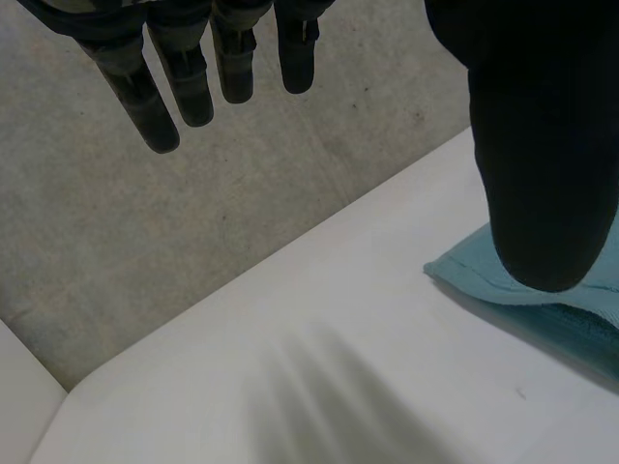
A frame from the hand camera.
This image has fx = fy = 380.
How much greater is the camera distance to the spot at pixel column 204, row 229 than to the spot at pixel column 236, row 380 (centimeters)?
Around 25.9 centimeters.
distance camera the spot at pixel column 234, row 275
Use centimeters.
Around 67.1 centimeters.
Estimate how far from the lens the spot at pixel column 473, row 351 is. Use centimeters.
Around 28.3 centimeters.
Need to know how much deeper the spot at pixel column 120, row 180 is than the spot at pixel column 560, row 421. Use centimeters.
Around 39.0 centimeters.
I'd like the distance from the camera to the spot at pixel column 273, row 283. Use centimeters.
Around 57.9 centimeters.
